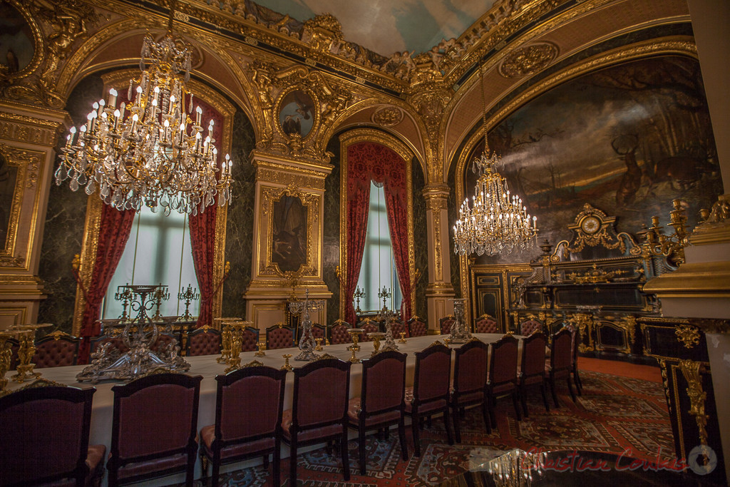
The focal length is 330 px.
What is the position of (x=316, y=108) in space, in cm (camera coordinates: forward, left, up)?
(702, 103, 285)

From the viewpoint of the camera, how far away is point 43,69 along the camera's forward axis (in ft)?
16.3

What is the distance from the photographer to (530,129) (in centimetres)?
855

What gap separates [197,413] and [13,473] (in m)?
0.84

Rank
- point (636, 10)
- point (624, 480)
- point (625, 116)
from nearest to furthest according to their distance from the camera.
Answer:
point (624, 480) → point (636, 10) → point (625, 116)

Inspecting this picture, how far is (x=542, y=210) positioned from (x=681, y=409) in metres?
6.95

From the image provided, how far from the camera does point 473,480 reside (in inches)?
44.3

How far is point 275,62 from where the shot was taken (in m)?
6.40

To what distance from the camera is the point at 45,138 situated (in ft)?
16.1

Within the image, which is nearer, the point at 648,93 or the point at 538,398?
the point at 538,398

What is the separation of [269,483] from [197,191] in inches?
128

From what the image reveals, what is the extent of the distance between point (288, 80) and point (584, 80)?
21.6 feet

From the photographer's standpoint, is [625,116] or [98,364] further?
[625,116]

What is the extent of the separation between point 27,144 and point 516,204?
25.1 feet

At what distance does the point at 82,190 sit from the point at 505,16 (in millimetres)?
8126

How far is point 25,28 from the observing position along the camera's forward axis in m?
4.69

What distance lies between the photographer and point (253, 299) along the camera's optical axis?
20.0ft

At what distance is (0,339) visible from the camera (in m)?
2.38

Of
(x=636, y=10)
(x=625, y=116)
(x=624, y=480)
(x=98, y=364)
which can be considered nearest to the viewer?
(x=624, y=480)

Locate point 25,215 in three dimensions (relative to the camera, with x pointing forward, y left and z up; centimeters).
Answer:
(469, 480, 39)

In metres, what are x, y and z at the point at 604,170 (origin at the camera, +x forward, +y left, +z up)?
(7.42, -5.36, 1.63)

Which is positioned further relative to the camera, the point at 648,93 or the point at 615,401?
the point at 648,93

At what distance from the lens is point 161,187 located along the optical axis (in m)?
3.76
